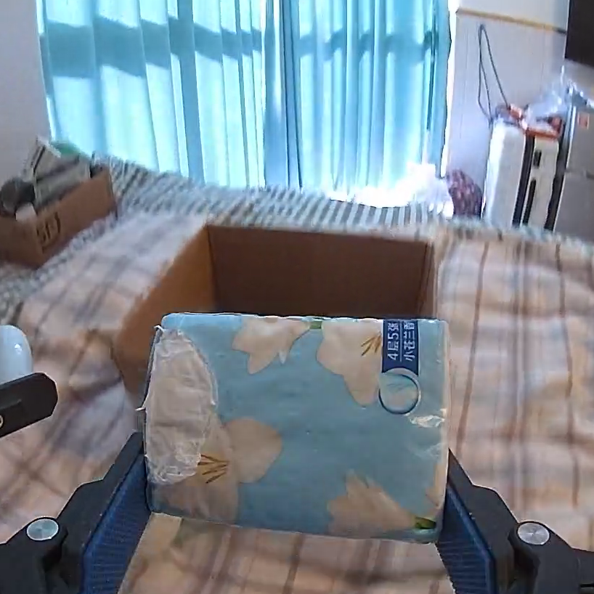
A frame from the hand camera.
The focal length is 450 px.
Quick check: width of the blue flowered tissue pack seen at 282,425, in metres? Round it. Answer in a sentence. The blue flowered tissue pack seen at 282,425 is roughly 0.05 metres across.
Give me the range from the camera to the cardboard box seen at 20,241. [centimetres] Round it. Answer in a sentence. Looking through the camera, the cardboard box seen at 20,241 is about 62 centimetres away.
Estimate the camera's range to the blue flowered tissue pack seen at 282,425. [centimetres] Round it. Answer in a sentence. Looking through the camera, the blue flowered tissue pack seen at 282,425 is about 10 centimetres away.
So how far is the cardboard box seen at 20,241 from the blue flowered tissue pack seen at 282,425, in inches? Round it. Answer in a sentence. The real-world distance between the cardboard box seen at 20,241 and the blue flowered tissue pack seen at 282,425 is approximately 27 inches.
